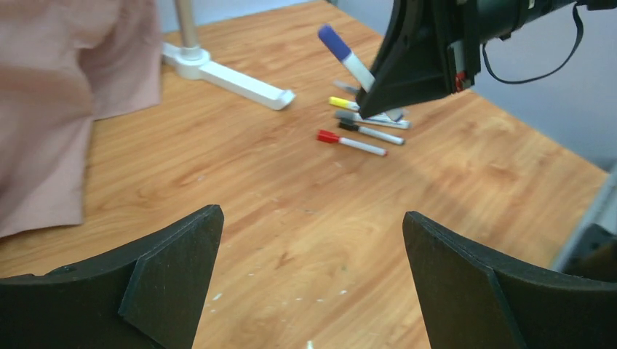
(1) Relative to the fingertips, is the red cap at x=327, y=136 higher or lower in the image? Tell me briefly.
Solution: The red cap at x=327, y=136 is higher in the image.
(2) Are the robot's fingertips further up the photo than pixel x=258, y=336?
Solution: Yes.
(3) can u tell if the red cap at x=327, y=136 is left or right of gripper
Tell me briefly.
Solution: Right, judging by the image.
